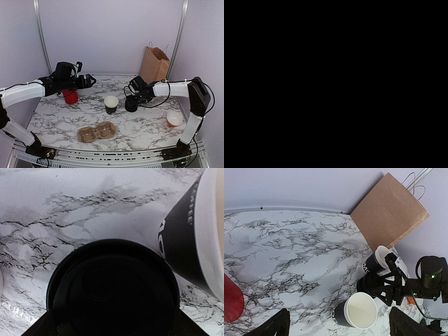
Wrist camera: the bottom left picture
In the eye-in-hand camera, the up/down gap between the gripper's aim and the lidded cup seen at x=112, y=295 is 2.0 centimeters up.
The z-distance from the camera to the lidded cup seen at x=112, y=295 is 8.7 centimeters.
